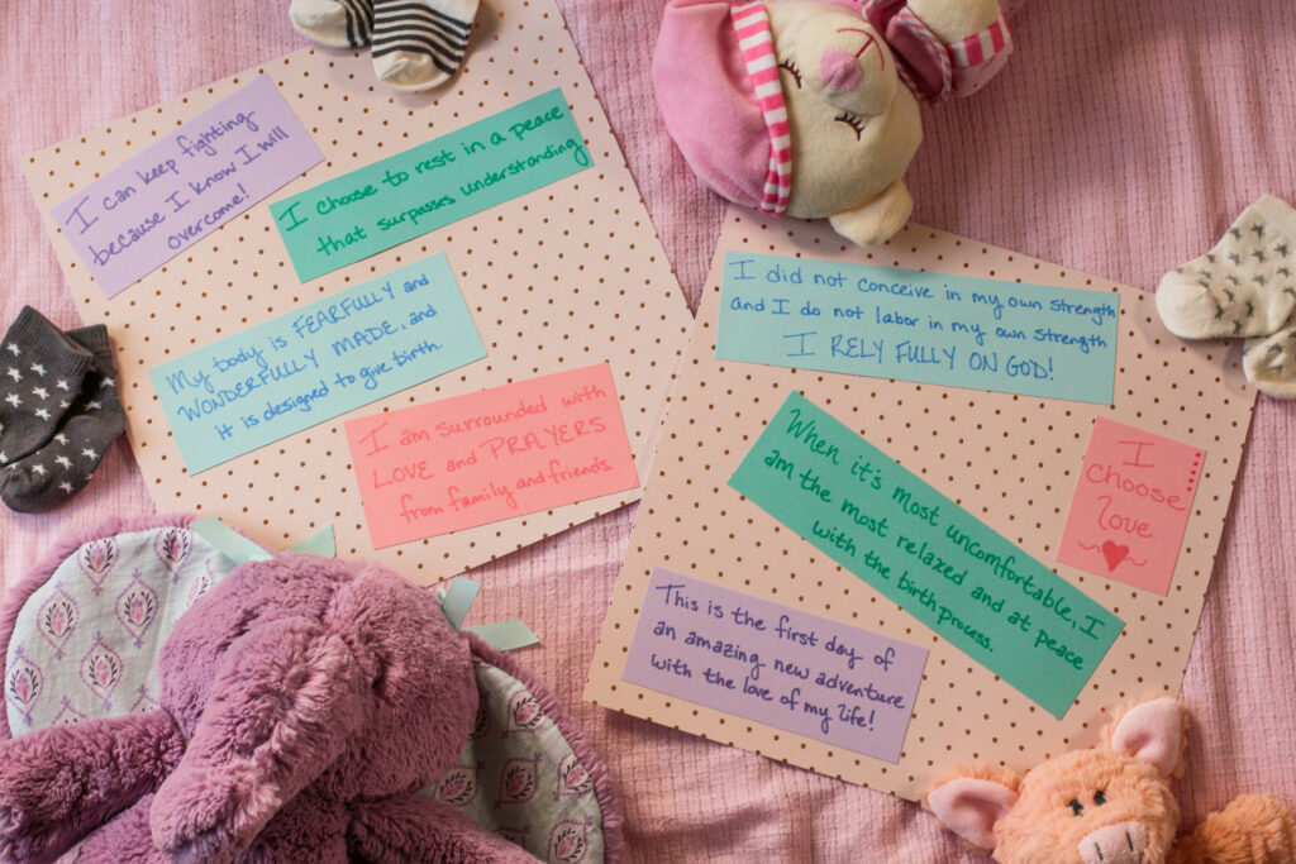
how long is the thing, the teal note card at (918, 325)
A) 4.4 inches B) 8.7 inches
B
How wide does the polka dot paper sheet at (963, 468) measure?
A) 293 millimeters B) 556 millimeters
A
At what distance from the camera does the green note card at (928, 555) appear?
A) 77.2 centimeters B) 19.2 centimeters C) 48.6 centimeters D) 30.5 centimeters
A
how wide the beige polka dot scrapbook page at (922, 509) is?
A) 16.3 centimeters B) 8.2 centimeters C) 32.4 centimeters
C
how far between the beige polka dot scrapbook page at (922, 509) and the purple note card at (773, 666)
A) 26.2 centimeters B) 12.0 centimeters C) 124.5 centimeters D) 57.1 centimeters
B
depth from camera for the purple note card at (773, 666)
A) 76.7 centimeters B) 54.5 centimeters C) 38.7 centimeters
A
